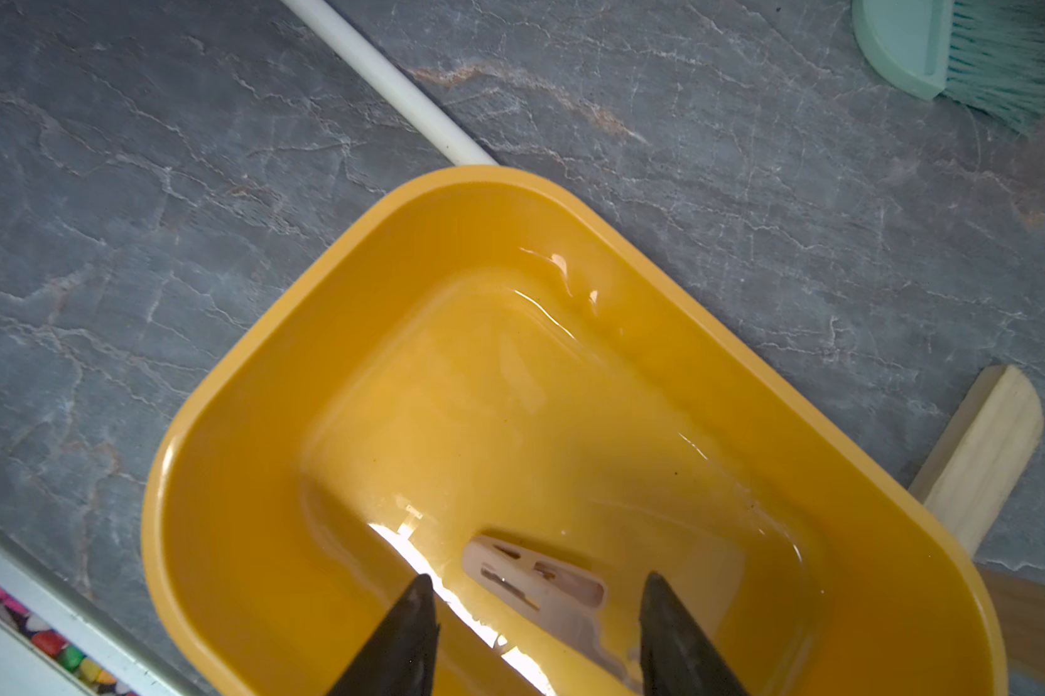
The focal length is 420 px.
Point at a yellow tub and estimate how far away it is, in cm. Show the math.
Pixel: (255, 398)
Edges: (156, 457), (868, 457)
Size in pixels = 868 − 156 = 712 px
True size ≈ 20.9 cm
Distance from the camera = focal length × true size ÷ size in pixels = 420 × 20.9 ÷ 712 = 12.3 cm
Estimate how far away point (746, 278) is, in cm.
21.2
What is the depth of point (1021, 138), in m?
0.236
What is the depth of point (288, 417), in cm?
15.4
